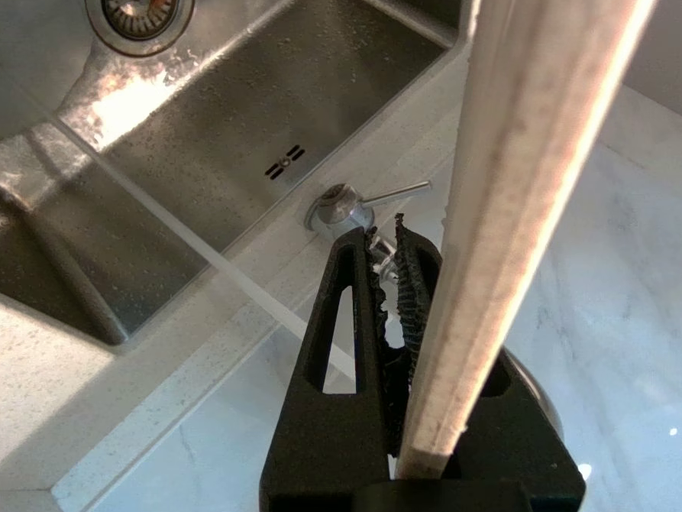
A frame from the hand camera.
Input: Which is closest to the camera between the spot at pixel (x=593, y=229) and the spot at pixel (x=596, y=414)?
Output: the spot at pixel (x=596, y=414)
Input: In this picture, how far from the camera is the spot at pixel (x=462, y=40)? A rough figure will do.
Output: about 584 millimeters
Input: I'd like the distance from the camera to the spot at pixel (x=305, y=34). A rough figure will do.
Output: about 594 millimeters
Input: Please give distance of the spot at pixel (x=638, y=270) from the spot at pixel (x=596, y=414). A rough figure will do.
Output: about 186 millimeters
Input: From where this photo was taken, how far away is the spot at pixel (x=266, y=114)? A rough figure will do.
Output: about 558 millimeters
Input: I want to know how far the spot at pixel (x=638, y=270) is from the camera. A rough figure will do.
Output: about 592 millimeters
